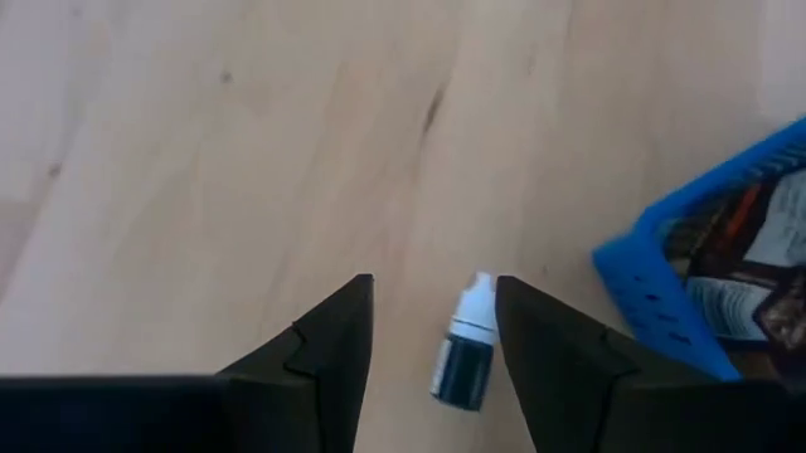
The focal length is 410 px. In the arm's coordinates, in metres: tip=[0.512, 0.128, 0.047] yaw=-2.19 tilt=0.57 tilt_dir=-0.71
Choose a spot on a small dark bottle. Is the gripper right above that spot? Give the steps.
Small dark bottle: at (466, 351)
Going straight down, the gripper lands at: (419, 298)
Offset right in the image ≈ 0.017 m
Offset up in the image ≈ -0.020 m
Image right, in the arm's axes = (cos(yaw), sin(yaw)) = (cos(-2.19), sin(-2.19)) = (-0.580, -0.814)
Image up, in the arm's axes = (-sin(yaw), cos(yaw)) = (0.814, -0.580)
Move = offset right × image right + offset up × image up = 0.017 × (-0.580, -0.814) + (-0.020) × (0.814, -0.580) = (-0.026, -0.002) m
Goal = tip + move = (0.512, 0.128) + (-0.026, -0.002) = (0.486, 0.126) m
Distance to move = √((-0.026)² + (-0.002)²) = 0.026 m
Lined up (within 0.02 m)? 0.026 ≥ 0.02, so no
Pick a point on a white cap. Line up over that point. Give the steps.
White cap: at (474, 326)
Going straight down, the gripper lands at: (419, 298)
Offset right in the image ≈ 0.020 m
Offset up in the image ≈ -0.010 m
Image right, in the arm's axes = (cos(yaw), sin(yaw)) = (cos(-2.19), sin(-2.19)) = (-0.580, -0.814)
Image up, in the arm's axes = (-sin(yaw), cos(yaw)) = (0.814, -0.580)
Move = offset right × image right + offset up × image up = 0.020 × (-0.580, -0.814) + (-0.010) × (0.814, -0.580) = (-0.020, -0.010) m
Goal = tip + move = (0.512, 0.128) + (-0.020, -0.010) = (0.492, 0.118) m
Distance to move = √((-0.020)² + (-0.010)²) = 0.022 m
Lined up to begin with (within 0.02 m)? 0.022 ≥ 0.02, so no
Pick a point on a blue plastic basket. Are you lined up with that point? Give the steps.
Blue plastic basket: at (642, 282)
Going straight down, the gripper lands at: (419, 298)
Offset right in the image ≈ 0.070 m
Offset up in the image ≈ 0.004 m
Image right, in the arm's axes = (cos(yaw), sin(yaw)) = (cos(-2.19), sin(-2.19)) = (-0.580, -0.814)
Image up, in the arm's axes = (-sin(yaw), cos(yaw)) = (0.814, -0.580)
Move = offset right × image right + offset up × image up = 0.070 × (-0.580, -0.814) + 0.004 × (0.814, -0.580) = (-0.037, -0.059) m
Goal = tip + move = (0.512, 0.128) + (-0.037, -0.059) = (0.475, 0.069) m
Distance to move = √((-0.037)² + (-0.059)²) = 0.070 m
Lined up (within 0.02 m)? 0.070 ≥ 0.02, so no
